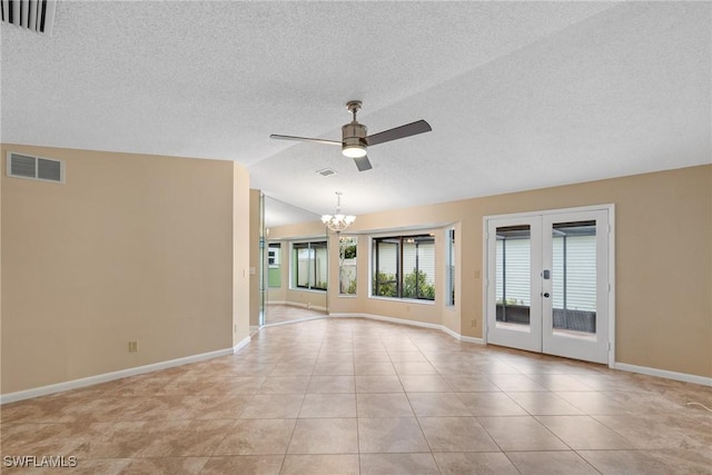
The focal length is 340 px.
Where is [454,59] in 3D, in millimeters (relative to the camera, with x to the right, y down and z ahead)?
(756, -1367, 2590)

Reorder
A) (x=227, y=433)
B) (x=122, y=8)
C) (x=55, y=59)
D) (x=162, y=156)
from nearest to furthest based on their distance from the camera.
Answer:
(x=122, y=8)
(x=55, y=59)
(x=227, y=433)
(x=162, y=156)

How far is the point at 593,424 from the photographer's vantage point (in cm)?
306

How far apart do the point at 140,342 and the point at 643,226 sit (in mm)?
6687

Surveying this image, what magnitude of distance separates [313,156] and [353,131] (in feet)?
7.64

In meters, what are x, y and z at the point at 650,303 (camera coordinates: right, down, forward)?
(3.78, 0.84, 4.33)

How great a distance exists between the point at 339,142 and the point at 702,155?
4161mm

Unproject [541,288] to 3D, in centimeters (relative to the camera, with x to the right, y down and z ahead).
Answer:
(288, 80, 525)

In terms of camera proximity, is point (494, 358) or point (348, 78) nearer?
point (348, 78)

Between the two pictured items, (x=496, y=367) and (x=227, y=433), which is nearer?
(x=227, y=433)

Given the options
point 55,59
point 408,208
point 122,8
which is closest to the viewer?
point 122,8

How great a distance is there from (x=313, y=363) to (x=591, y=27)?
4.68m

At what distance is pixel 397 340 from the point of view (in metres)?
6.14

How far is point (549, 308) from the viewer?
5172 millimetres

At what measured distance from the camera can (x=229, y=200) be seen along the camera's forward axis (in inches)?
203

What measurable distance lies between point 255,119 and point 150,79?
1.07 meters

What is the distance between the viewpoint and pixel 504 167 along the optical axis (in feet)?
15.6

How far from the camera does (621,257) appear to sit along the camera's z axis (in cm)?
455

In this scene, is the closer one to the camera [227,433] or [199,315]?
[227,433]

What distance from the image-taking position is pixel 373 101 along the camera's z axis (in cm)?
326

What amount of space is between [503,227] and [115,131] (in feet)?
18.3

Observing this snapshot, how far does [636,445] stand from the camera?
273 cm

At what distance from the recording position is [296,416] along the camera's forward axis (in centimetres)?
319
